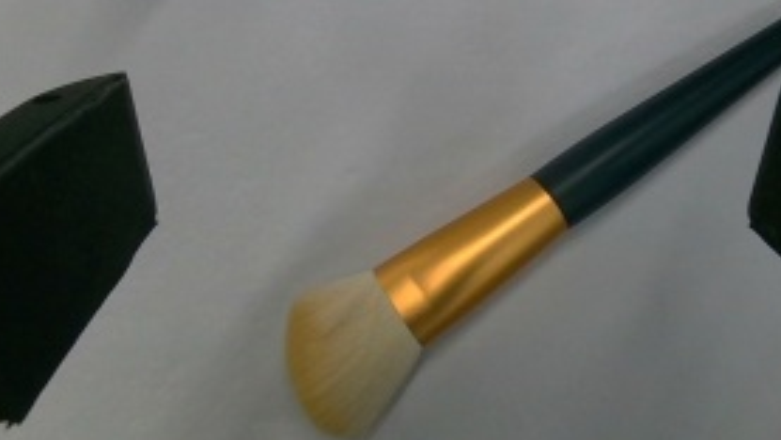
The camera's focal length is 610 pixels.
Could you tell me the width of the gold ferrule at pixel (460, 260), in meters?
0.018 m

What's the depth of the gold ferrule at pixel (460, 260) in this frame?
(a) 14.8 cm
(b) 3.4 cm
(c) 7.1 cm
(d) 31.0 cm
(a)

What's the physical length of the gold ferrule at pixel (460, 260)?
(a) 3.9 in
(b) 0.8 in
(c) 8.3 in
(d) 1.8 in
(d)

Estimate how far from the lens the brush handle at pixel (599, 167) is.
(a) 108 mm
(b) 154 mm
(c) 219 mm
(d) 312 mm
(b)

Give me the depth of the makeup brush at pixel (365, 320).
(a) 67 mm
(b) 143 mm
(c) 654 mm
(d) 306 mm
(b)

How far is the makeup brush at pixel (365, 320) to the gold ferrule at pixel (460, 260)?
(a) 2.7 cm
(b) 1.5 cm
(a)

